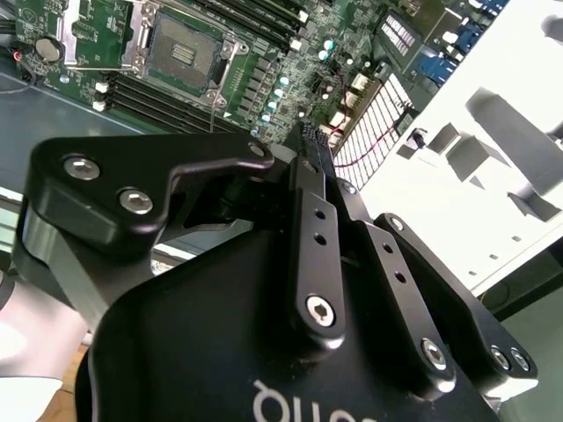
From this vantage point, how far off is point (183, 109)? 34.6 centimetres
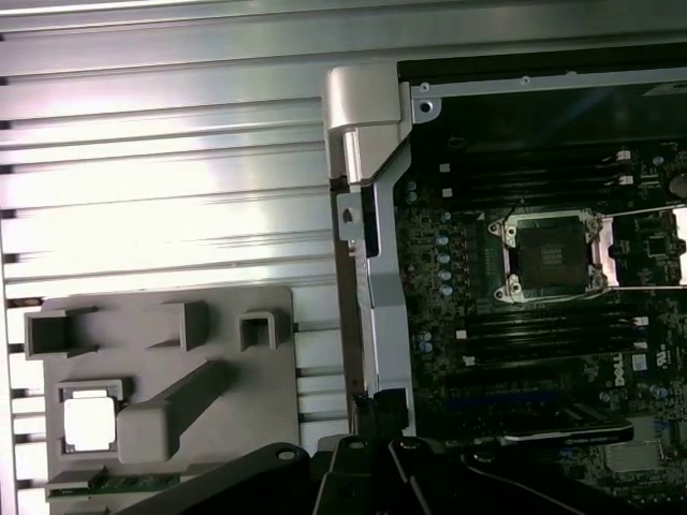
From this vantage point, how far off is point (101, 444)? 35.1 centimetres
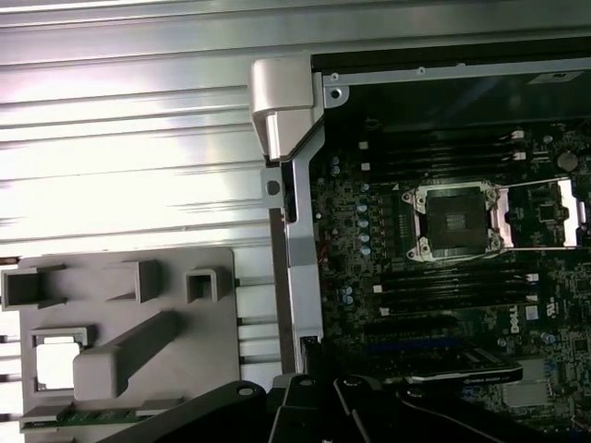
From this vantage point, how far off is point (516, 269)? 35.3 centimetres
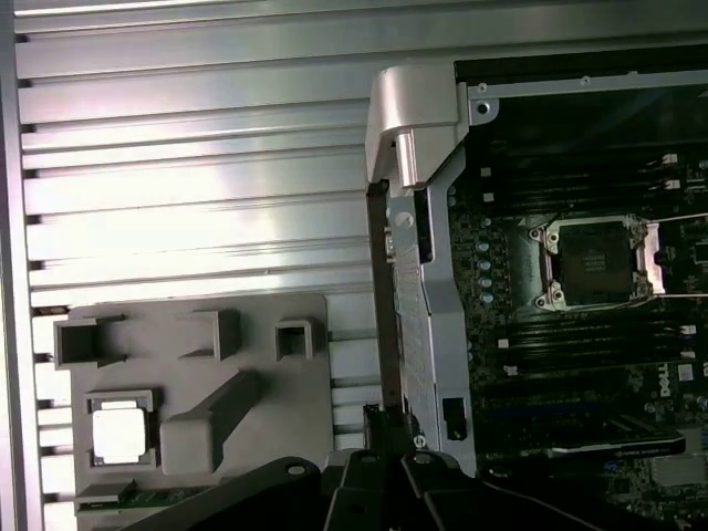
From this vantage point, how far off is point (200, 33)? 37.6 centimetres
